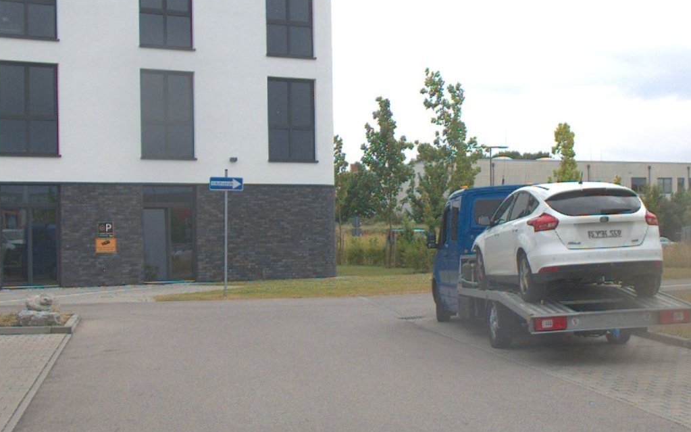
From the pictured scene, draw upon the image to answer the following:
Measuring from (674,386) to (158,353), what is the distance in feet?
22.2

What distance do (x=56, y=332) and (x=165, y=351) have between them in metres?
3.31

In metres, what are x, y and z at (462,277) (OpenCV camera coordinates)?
(1.86, 0.93, 17.28)

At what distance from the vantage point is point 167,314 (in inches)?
853

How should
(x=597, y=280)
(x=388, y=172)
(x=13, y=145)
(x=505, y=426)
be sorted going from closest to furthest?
(x=505, y=426)
(x=597, y=280)
(x=13, y=145)
(x=388, y=172)

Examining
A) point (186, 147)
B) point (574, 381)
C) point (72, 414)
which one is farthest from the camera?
point (186, 147)

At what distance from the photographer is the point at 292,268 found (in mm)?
34778

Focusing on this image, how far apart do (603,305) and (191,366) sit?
5608mm

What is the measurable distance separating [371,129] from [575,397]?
115ft

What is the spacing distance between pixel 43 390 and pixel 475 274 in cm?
811

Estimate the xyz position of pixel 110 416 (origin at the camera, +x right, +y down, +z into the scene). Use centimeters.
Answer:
(-204, 166, 951)

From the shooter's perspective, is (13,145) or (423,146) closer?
(13,145)

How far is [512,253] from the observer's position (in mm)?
14574

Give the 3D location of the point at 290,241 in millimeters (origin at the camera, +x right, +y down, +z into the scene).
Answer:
(-1765, 761, 34767)

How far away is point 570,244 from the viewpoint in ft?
43.9

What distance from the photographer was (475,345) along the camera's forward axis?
1566 cm

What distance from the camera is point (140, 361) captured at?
13.6 m

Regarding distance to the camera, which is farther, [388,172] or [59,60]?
[388,172]

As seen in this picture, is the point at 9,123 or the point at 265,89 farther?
the point at 265,89

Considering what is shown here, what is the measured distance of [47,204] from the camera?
31.4 metres

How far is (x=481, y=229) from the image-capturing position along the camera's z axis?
17.7 metres

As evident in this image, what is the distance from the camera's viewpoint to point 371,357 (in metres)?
14.0

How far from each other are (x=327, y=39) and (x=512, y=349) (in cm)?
2205
